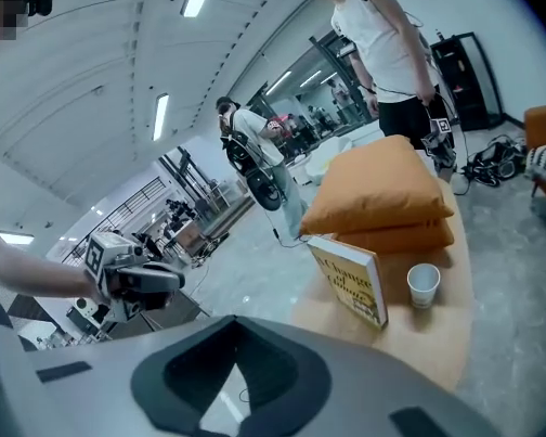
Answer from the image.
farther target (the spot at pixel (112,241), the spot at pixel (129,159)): The spot at pixel (129,159).
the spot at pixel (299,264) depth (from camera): 1.45 metres.
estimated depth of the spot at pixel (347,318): 0.39 metres.
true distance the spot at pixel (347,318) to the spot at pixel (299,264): 1.06 metres.
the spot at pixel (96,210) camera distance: 2.61 metres.
